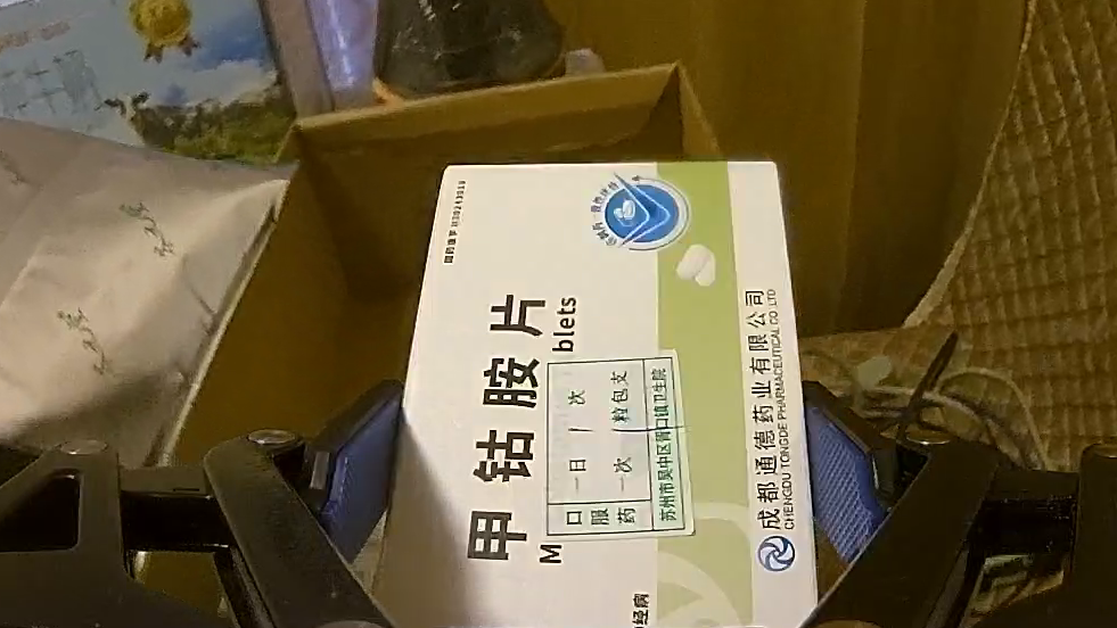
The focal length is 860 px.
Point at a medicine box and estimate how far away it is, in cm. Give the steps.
Position in the image: (612, 383)
Opposite edges: (404, 398), (802, 409)
Apparent size = √((802 − 404)² + (409 − 398)²) = 398 px
Real size ≈ 6.3 cm
Depth = focal length × real size / apparent size = 860 × 6.3 / 398 = 13.6 cm
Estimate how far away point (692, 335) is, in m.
0.136
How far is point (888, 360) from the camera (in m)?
0.798
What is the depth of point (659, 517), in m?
0.118
